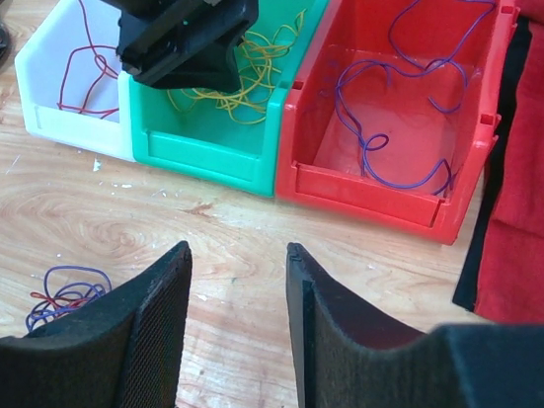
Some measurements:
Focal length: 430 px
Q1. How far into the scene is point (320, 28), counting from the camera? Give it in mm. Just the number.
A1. 293

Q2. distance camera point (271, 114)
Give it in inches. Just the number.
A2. 10.8

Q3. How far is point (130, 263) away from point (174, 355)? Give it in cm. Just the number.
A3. 23.1

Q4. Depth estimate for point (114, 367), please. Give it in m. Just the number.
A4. 0.066

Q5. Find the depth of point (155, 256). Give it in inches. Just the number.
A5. 12.9

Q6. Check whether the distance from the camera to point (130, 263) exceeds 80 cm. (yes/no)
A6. no

